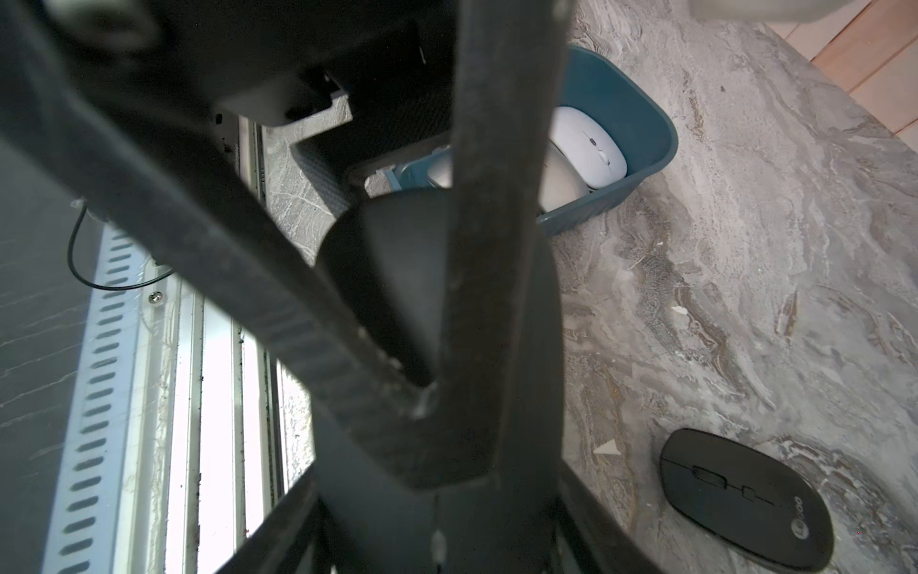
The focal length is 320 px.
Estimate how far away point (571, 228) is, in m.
0.306
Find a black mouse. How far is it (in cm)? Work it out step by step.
Location: (741, 495)
Endpoints: (723, 539), (774, 459)
Span in pixels = √((774 - 723)² + (539 - 459)²) = 95 px
Physical span ≈ 5.8 cm
Depth = focal length · physical span / span in pixels = 320 · 5.8 / 95 = 19.5 cm
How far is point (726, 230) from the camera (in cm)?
31.1
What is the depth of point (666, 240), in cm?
30.4
